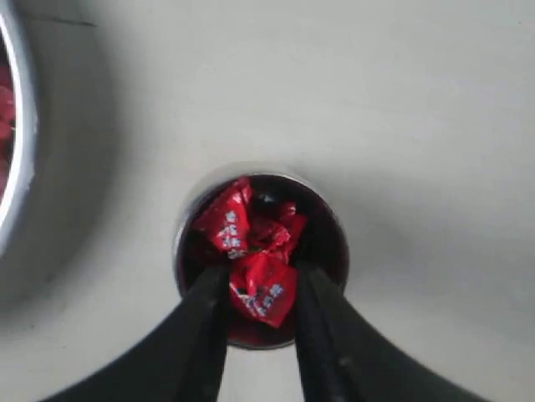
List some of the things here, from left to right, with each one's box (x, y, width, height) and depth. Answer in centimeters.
- large metal bowl: [0, 0, 38, 255]; 17.7 cm
- red wrapped candy: [193, 178, 59, 82]; 15.8 cm
- red wrapped candy: [230, 251, 67, 76]; 15.4 cm
- red wrapped candy: [248, 216, 42, 34]; 16.5 cm

